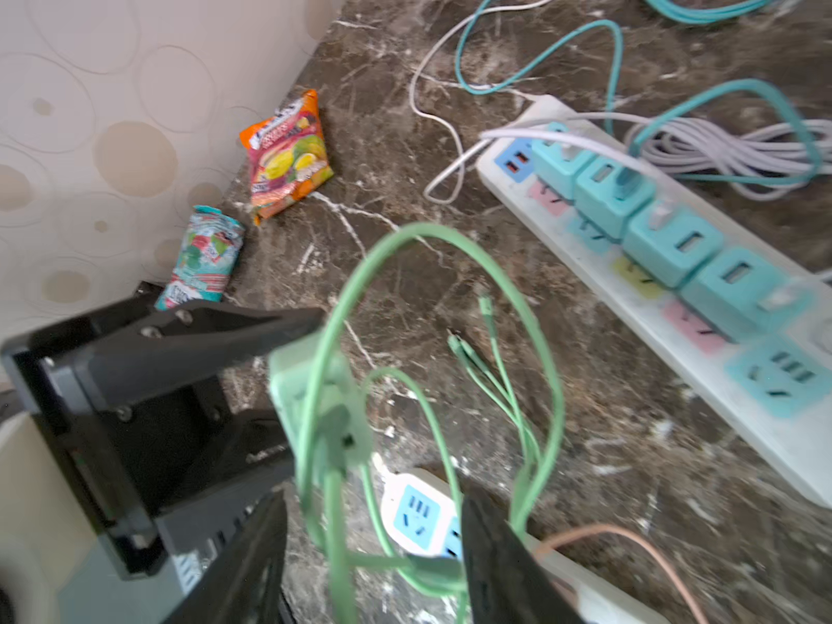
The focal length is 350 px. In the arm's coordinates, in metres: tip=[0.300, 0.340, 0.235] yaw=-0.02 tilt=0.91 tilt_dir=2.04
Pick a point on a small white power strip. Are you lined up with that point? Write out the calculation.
Small white power strip: pixel (417, 505)
Where the gripper would land if it went straight down: (513, 452)
Gap right in the image: about -0.071 m
Gap up in the image: about -0.037 m
Image right, in the arm's axes = (cos(yaw), sin(yaw)) = (cos(-0.02), sin(-0.02)) = (1.000, -0.020)
Image up, in the arm's axes = (-sin(yaw), cos(yaw)) = (0.020, 1.000)
Move = gap right * image right + gap up * image up = -0.071 * (1.000, -0.020) + (-0.037) * (0.020, 1.000) = (-0.072, -0.036) m
Target = tip + move = (0.300, 0.340) + (-0.072, -0.036) = (0.228, 0.304) m
Distance to move = sqrt((-0.072)^2 + (-0.036)^2) = 0.080 m
Lined up (within 0.02 m)? 0.080 >= 0.02, so no
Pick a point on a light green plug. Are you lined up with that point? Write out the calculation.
Light green plug: pixel (344, 436)
Where the gripper would land if it went straight down: (513, 452)
Gap right in the image: about -0.016 m
Gap up in the image: about 0.017 m
Image right, in the arm's axes = (cos(yaw), sin(yaw)) = (cos(-0.02), sin(-0.02)) = (1.000, -0.020)
Image up, in the arm's axes = (-sin(yaw), cos(yaw)) = (0.020, 1.000)
Move = gap right * image right + gap up * image up = -0.016 * (1.000, -0.020) + 0.017 * (0.020, 1.000) = (-0.016, 0.017) m
Target = tip + move = (0.300, 0.340) + (-0.016, 0.017) = (0.284, 0.357) m
Distance to move = sqrt((-0.016)^2 + 0.017^2) = 0.023 m
Lined up (within 0.02 m)? 0.023 >= 0.02, so no
